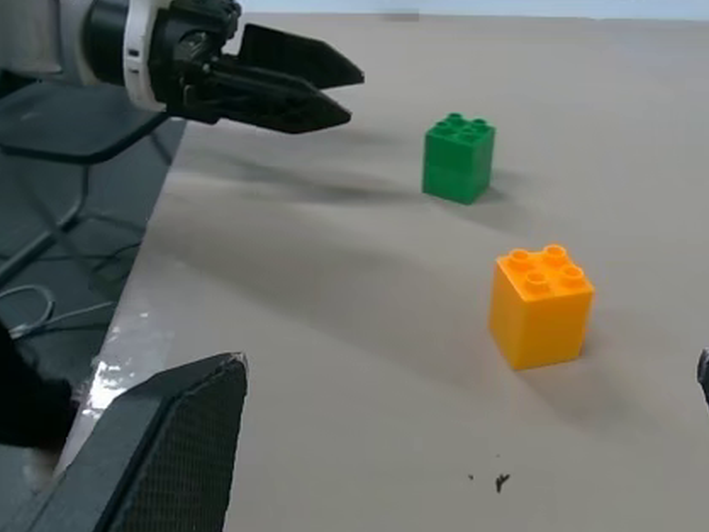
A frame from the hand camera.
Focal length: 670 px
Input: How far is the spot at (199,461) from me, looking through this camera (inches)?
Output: 3.2 inches
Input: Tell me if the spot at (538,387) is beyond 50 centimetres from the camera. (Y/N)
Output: N
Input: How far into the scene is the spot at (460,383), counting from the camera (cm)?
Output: 26.1 centimetres
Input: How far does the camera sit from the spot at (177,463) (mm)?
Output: 74 millimetres
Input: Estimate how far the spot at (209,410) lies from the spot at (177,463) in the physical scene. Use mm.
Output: 12 millimetres
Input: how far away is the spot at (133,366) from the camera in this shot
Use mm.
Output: 277 millimetres
